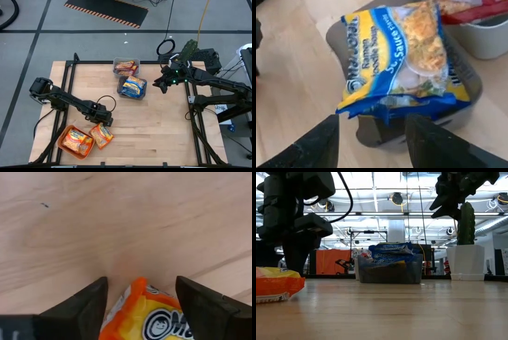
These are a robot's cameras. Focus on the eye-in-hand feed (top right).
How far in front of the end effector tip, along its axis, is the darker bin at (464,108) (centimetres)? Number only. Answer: 11.1
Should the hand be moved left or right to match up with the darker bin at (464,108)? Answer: right
